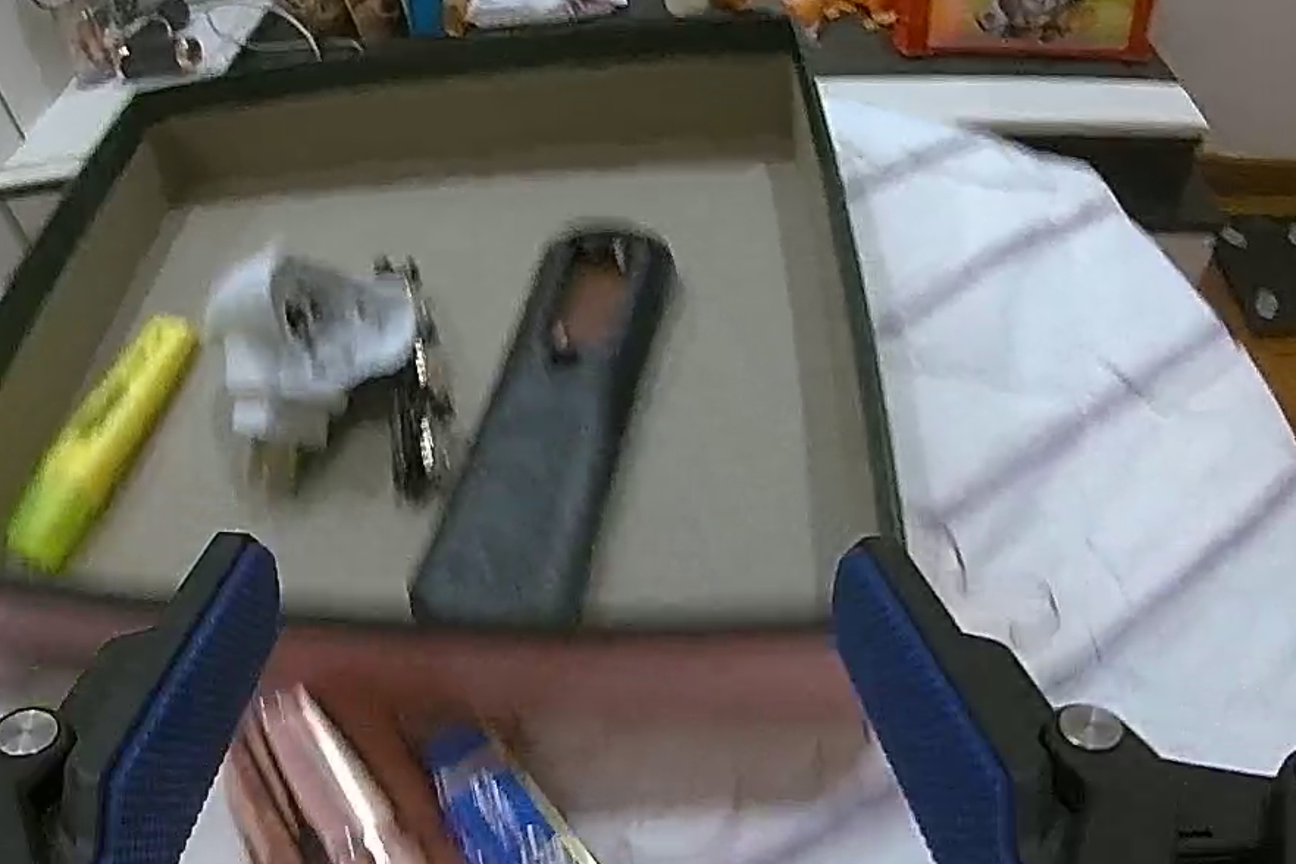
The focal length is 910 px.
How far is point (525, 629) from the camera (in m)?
0.18
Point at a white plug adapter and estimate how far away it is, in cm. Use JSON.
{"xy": [304, 340], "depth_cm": 26.2}
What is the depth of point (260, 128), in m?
0.37
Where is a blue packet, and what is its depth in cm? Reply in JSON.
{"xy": [540, 854], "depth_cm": 17.9}
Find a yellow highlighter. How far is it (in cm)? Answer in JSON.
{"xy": [102, 443], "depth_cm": 27.5}
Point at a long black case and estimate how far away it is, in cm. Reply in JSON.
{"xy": [554, 428], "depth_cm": 25.5}
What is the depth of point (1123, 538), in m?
0.21
